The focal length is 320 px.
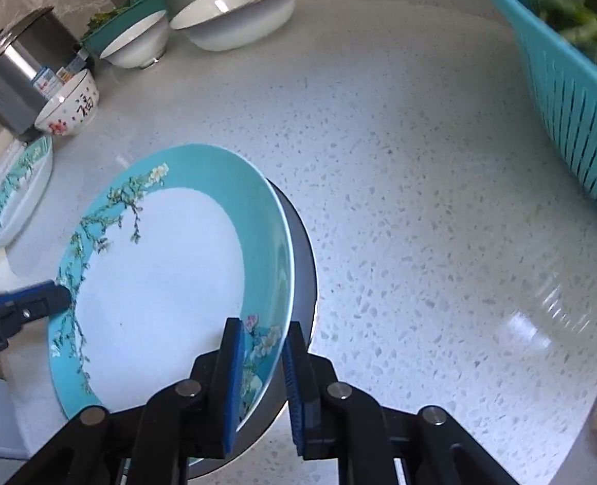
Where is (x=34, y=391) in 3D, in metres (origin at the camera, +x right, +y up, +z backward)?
(-0.211, -0.123, -0.169)

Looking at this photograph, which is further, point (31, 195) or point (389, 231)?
point (31, 195)

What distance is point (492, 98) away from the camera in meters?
0.179

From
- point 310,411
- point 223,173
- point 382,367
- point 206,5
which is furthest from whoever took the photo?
point 206,5

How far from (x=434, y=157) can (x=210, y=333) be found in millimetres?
157

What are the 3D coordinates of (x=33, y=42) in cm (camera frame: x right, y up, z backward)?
(-42.8, 34.3, -30.8)

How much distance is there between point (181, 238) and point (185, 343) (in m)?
0.059

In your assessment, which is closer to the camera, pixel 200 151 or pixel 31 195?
pixel 200 151

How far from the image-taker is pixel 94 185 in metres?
0.262

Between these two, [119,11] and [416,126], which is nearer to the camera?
[416,126]

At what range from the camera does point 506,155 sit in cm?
15.8

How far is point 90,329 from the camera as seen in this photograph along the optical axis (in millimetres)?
171

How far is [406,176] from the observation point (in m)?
0.171

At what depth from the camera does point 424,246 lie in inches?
5.89

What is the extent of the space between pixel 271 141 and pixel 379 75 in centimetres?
10.3

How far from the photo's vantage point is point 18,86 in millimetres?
327

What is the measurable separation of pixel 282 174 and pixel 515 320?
0.513 ft

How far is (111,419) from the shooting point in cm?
5.9

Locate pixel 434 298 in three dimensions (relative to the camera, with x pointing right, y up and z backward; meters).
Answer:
(0.063, -0.025, -0.136)

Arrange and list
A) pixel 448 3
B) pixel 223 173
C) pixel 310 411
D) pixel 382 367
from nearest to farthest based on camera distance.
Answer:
pixel 310 411 < pixel 382 367 < pixel 223 173 < pixel 448 3

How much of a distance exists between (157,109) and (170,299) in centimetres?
23.1

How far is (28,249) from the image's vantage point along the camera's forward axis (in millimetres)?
259

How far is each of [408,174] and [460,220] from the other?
0.133 ft
